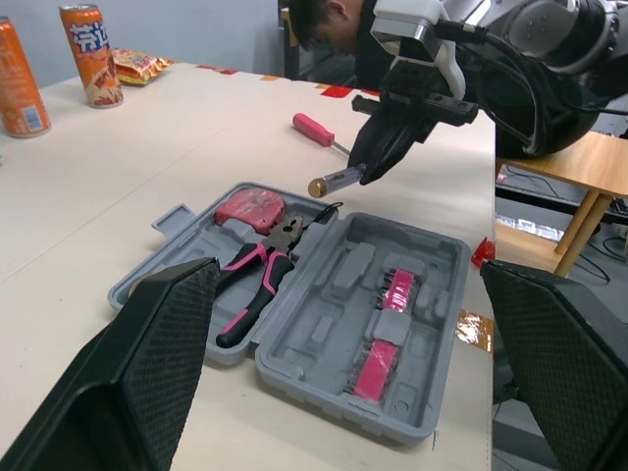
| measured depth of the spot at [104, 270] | 324 mm |
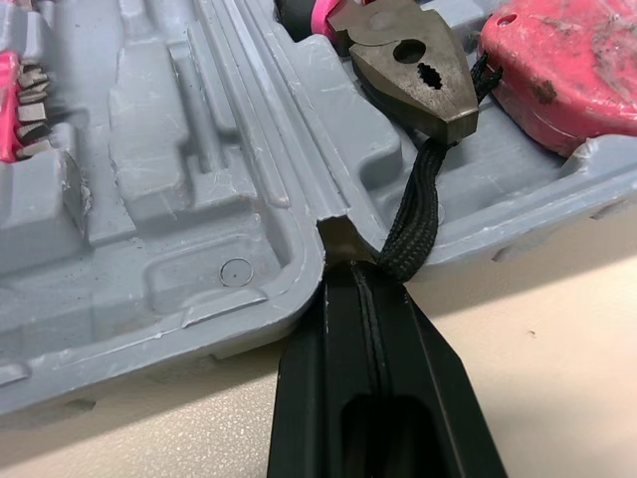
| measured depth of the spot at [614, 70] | 89 mm |
